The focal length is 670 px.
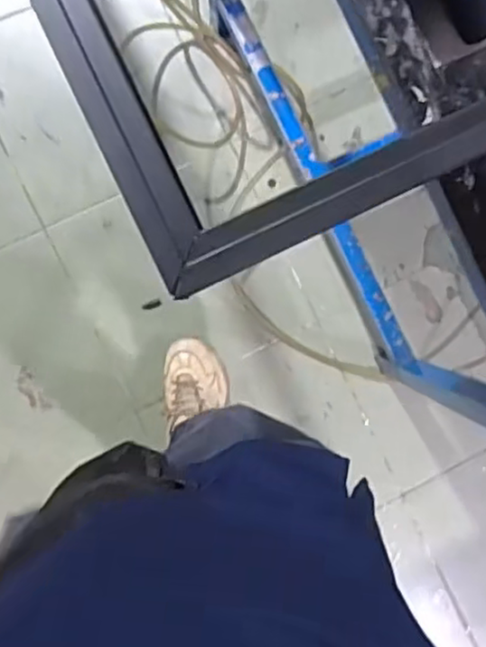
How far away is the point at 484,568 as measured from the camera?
139.2cm

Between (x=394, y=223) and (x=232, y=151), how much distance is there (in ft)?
1.179

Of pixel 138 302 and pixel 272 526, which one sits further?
pixel 138 302

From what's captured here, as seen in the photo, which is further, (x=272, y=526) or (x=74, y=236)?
(x=74, y=236)

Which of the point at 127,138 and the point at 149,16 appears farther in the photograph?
the point at 149,16

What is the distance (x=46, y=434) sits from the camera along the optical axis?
4.431 ft

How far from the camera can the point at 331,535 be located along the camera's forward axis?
0.555 m

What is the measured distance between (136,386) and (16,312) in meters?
0.271

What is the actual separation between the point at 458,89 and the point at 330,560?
409 millimetres

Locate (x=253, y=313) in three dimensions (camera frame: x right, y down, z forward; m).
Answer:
(0.025, -0.023, 1.347)

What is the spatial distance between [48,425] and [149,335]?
0.835 feet

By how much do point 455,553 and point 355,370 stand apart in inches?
17.30

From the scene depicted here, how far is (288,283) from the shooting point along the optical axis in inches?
52.76

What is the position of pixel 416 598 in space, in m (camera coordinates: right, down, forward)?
(0.360, 0.562, 1.383)

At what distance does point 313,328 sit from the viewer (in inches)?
53.26

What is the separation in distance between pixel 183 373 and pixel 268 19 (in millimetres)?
741

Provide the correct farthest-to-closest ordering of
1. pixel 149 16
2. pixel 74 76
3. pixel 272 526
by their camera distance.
pixel 149 16 → pixel 272 526 → pixel 74 76

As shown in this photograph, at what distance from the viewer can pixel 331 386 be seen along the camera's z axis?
1.370 m

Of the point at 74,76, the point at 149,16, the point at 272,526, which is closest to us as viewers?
the point at 74,76

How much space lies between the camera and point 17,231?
4.402 ft

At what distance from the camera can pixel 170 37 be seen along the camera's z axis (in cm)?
131.5

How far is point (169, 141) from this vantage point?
52.85 inches

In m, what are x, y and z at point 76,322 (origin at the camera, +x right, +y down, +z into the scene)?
(-0.316, -0.006, 1.350)
